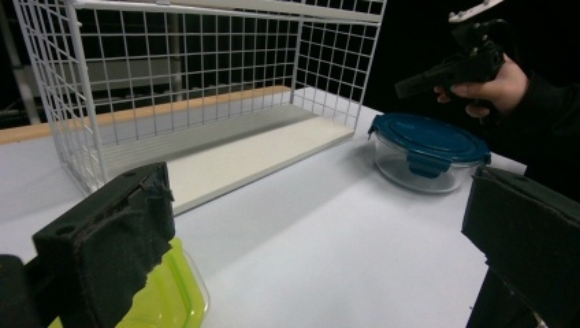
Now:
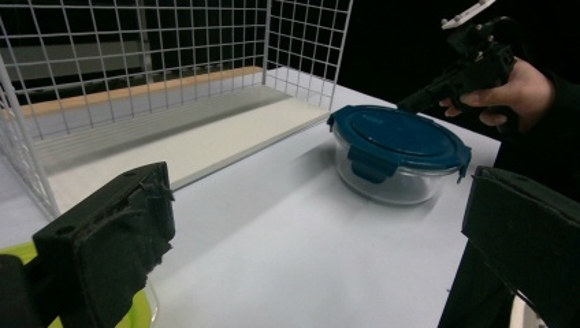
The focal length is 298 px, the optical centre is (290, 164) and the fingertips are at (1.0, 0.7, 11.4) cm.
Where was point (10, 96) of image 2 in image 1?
[88, 107]
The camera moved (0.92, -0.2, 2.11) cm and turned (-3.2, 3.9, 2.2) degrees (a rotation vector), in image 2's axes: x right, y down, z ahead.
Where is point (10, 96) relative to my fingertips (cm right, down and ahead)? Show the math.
Match in image 1: (88, 107)
Lens distortion: small
Corrected for the turn = (88, 107) rotated by (3.2, -3.9, -2.2) degrees = (52, 95)
Shift in x = 52 - 10 = 42 px
Pixels from centre = 52 - 290 = -238 px
Depth = (focal length * move right - pixels from centre * move ahead) / shift = (298 * 0.92 - (-238) * 2.11) / 42 = (274.16 - (-502.18)) / 42 = 776.34 / 42 = 18.5 cm
Right of the camera = (x - centre x) * depth / focal length = (10 - 290) * 18.5 / 298 = -17.4 cm
Down from the camera = (y - centre y) * depth / focal length = (96 - 164) * 18.5 / 298 = -4.2 cm
Offset = (right, down, depth) - fingertips = (-17.4, -4.2, 18.5) - (1.0, 0.7, 11.4) = (-18.4, -4.9, 7.1) cm
Between the fingers? no
